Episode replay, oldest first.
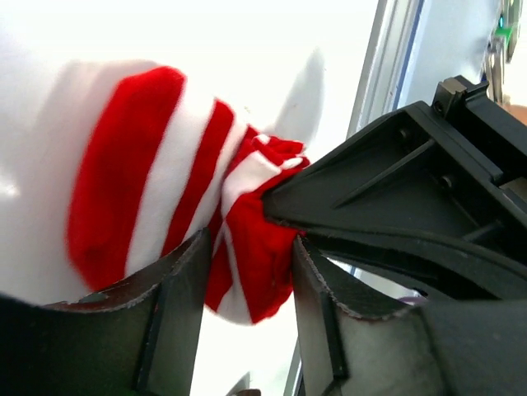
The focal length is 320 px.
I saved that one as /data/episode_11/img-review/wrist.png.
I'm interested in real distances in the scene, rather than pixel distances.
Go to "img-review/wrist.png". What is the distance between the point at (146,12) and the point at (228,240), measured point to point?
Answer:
91 mm
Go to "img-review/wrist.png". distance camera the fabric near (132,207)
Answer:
112 mm
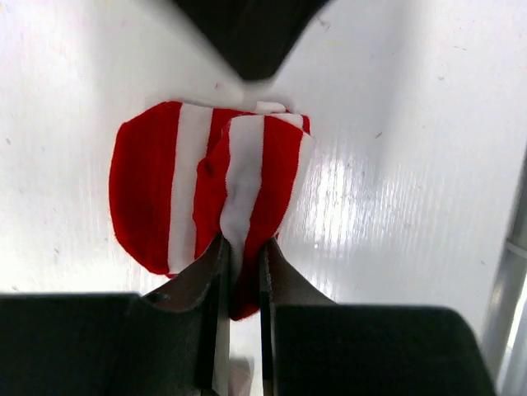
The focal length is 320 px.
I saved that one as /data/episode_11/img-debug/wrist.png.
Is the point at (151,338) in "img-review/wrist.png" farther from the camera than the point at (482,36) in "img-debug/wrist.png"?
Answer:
no
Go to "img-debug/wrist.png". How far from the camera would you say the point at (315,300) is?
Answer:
76 mm
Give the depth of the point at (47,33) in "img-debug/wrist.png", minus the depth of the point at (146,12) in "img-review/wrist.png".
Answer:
39 mm
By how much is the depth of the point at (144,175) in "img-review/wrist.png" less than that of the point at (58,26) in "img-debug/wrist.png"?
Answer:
34 mm
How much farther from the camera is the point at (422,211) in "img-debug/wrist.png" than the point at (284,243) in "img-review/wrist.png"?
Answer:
29 mm
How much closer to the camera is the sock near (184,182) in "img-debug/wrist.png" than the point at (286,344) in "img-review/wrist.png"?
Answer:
110 mm
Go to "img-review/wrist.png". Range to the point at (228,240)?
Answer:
142 mm
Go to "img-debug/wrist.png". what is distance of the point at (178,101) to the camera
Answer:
153 mm
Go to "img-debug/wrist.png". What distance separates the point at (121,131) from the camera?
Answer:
139 mm
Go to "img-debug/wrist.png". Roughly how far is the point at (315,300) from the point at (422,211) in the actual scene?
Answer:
115 mm
